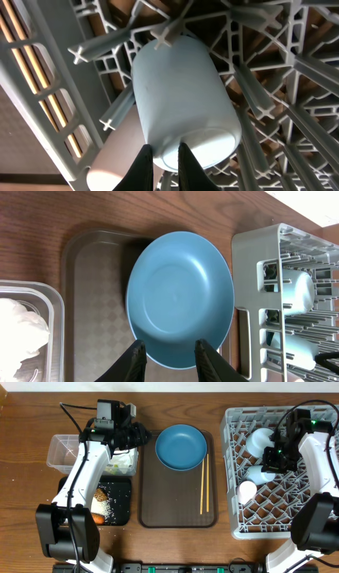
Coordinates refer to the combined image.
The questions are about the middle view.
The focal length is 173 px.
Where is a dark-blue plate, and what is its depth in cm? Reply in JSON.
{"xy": [180, 297], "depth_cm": 30.3}
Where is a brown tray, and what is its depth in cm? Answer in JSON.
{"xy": [95, 297], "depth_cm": 22.7}
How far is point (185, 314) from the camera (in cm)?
30.8
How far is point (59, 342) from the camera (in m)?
0.200
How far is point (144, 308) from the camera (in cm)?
26.3
